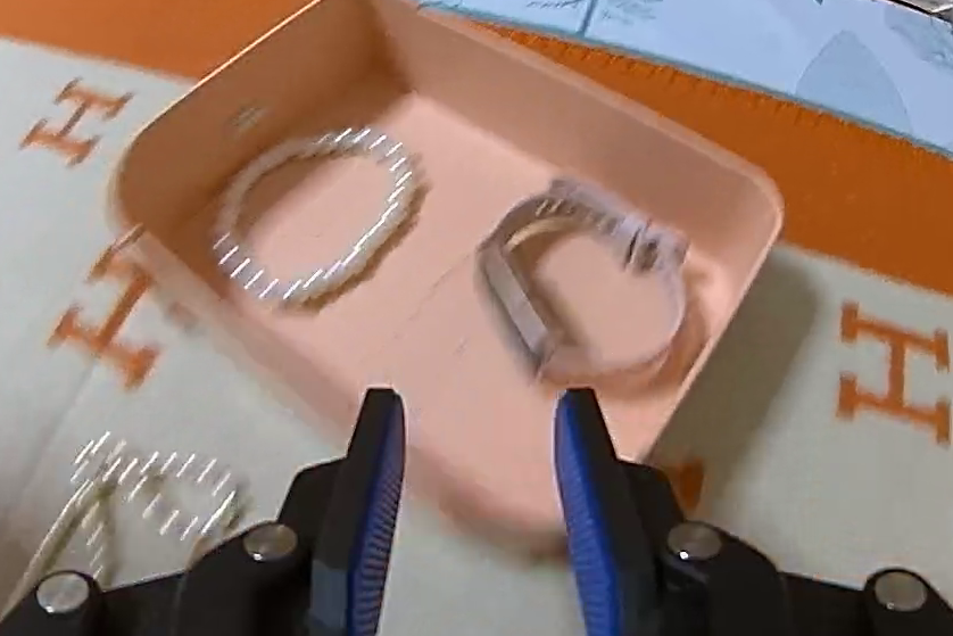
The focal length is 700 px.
In reality, the pink-strapped watch is 6.8 centimeters wide.
Measured in 3D, the distance from the peach tray at pixel (490,118) to the pink-strapped watch at pixel (648,247) is 7.8 centimeters.
Seen from the camera, of the peach tray and the pink-strapped watch the further one is the peach tray.
